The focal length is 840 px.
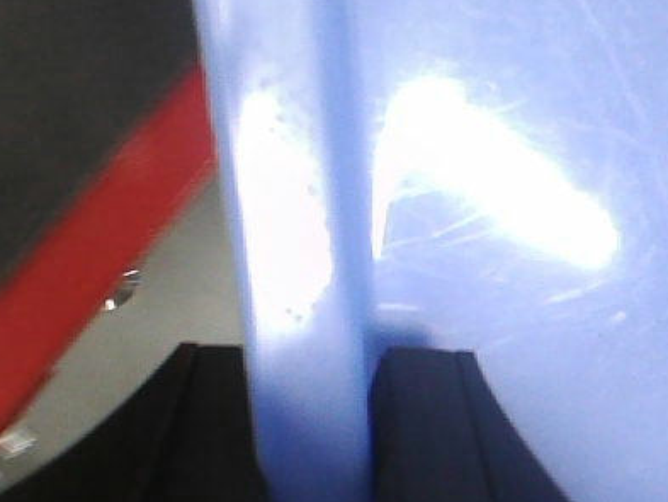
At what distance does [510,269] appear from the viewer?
0.12 m

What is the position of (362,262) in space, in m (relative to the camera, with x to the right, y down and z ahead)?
(0.004, 0.002, 0.129)

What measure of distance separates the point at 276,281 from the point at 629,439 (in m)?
0.07

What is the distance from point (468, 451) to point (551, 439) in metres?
0.06

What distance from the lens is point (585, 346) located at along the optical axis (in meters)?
0.13

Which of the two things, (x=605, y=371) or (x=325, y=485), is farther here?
(x=605, y=371)

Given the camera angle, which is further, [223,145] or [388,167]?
[388,167]

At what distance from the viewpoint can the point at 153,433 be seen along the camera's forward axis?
0.09 metres

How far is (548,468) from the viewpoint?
5.81 inches

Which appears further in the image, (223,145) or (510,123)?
(510,123)

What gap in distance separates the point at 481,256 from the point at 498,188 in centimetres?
1.0

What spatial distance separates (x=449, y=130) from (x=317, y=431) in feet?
0.16

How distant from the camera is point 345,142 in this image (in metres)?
0.11

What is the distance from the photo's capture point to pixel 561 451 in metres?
0.14

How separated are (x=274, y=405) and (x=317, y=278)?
1.5 centimetres

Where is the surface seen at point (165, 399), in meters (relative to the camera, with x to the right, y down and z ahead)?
(-0.020, 0.017, 0.098)

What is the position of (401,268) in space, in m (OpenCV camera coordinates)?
(0.010, 0.003, 0.126)

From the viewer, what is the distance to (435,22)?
0.12 metres

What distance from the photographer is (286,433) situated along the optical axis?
3.76 inches

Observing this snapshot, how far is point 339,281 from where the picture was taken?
3.71 inches
